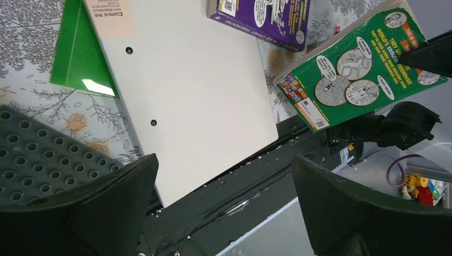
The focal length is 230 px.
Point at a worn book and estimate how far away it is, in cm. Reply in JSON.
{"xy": [349, 78], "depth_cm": 34.1}
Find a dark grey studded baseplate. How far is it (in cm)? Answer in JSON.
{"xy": [49, 164], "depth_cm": 23.9}
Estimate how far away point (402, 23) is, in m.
0.281
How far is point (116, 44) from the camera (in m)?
0.245
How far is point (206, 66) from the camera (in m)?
0.322
